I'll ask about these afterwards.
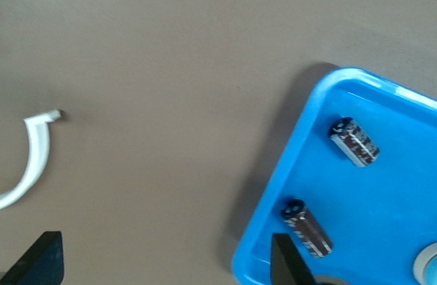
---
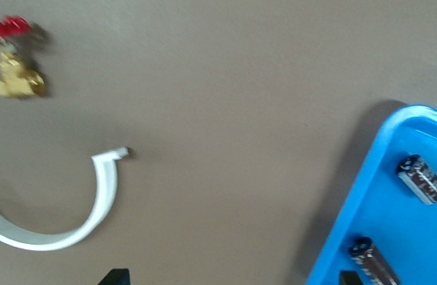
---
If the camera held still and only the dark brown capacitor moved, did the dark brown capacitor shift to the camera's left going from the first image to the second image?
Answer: no
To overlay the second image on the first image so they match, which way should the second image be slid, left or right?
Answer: left
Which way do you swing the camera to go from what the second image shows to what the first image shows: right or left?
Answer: right
